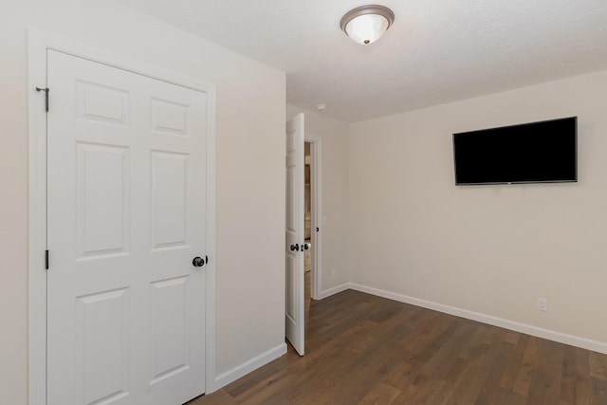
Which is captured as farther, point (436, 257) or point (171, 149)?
point (436, 257)

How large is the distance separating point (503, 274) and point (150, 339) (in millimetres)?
3305

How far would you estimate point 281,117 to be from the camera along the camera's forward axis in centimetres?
251

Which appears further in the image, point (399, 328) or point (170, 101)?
point (399, 328)

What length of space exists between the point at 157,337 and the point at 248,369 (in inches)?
32.1

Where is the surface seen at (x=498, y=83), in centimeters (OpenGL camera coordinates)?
(186, 113, -279)

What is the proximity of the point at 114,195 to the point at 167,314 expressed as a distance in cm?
80

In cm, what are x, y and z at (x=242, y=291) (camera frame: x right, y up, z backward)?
(-47, -69, -225)

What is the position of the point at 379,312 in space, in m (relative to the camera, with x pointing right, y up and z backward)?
(0.91, -1.32, -3.50)

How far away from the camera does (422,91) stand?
2994 millimetres

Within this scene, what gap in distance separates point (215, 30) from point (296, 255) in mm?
1822

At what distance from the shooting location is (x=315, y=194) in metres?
3.94

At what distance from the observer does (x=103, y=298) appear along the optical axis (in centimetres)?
162

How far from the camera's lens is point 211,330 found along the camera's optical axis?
2047mm

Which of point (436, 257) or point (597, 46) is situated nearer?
point (597, 46)

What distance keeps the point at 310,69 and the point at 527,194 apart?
8.04ft

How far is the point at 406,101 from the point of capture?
130 inches

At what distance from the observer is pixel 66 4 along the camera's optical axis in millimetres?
1487

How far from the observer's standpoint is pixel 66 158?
1477 millimetres

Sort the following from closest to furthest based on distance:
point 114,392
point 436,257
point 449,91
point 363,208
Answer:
point 114,392 → point 449,91 → point 436,257 → point 363,208

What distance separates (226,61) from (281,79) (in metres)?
0.52

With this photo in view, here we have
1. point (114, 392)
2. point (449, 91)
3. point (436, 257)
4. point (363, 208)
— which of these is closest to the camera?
point (114, 392)

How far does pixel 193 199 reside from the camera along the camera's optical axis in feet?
6.43
